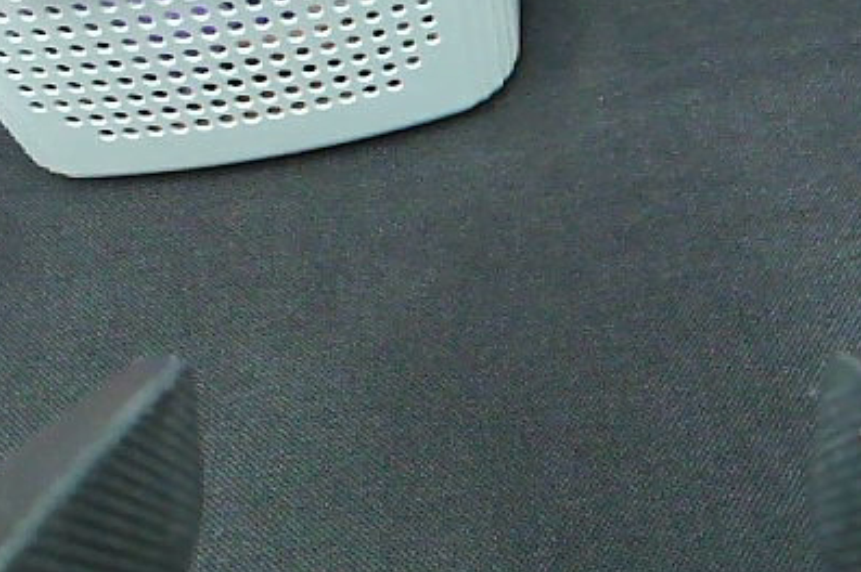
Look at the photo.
Robot, how far are your fingertips from the gray basket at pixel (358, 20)?
[1] 24.4 in [2] 12.2 in
2
